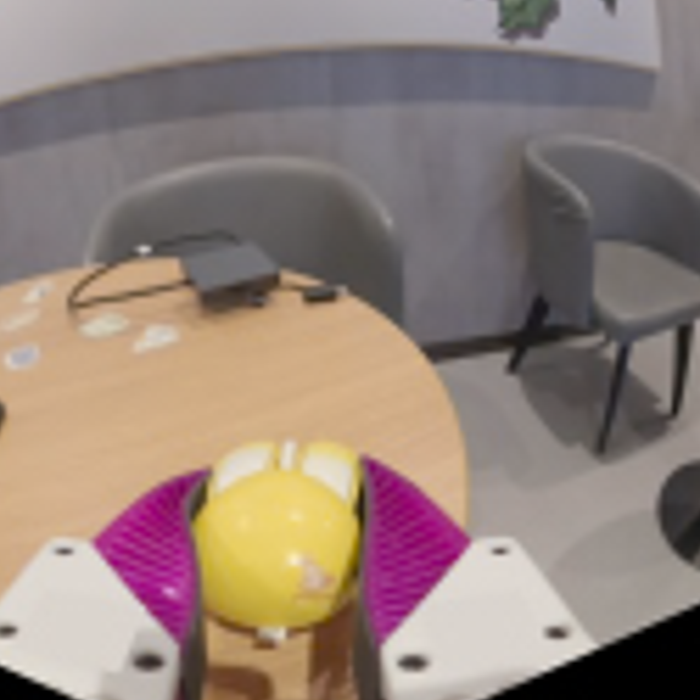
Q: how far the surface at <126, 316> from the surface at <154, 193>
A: 74.8cm
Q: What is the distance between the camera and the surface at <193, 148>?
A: 122.0cm
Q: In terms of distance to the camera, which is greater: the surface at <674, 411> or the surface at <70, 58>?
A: The surface at <674, 411>
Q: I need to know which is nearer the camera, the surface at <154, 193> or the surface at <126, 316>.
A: The surface at <126, 316>
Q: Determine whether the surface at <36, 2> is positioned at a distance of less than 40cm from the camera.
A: No
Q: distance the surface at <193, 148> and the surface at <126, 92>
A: 25.2cm
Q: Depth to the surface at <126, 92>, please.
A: 108.5cm
